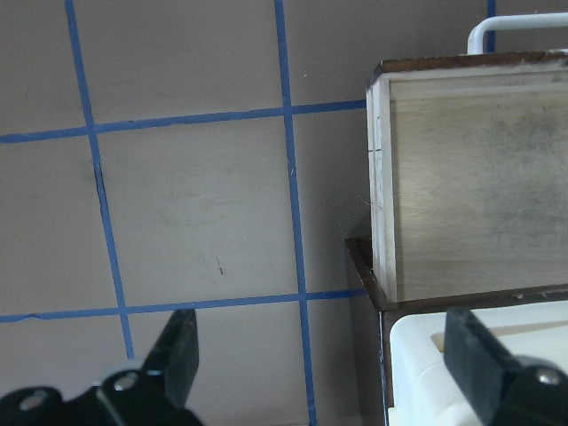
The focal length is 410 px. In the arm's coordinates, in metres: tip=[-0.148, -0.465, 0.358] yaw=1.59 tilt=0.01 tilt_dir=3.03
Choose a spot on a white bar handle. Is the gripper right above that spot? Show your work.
White bar handle: pixel (543, 19)
Spot straight below the gripper: (306, 188)
Gap right in the picture ≈ 0.194 m
Gap up in the picture ≈ 0.156 m
Picture right, in the arm's axes = (cos(yaw), sin(yaw)) = (cos(1.59), sin(1.59)) = (-0.019, 1.000)
Picture up, in the arm's axes = (-sin(yaw), cos(yaw)) = (-1.000, -0.019)
Move = gap right × picture right + gap up × picture up = 0.194 × (-0.019, 1.000) + 0.156 × (-1.000, -0.019) = (-0.160, 0.191) m
Goal = tip + move = (-0.148, -0.465) + (-0.160, 0.191) = (-0.308, -0.274) m
Distance to move = √((-0.160)² + 0.191²) = 0.249 m
Lined up (within 0.02 m)? 0.249 ≥ 0.02, so no
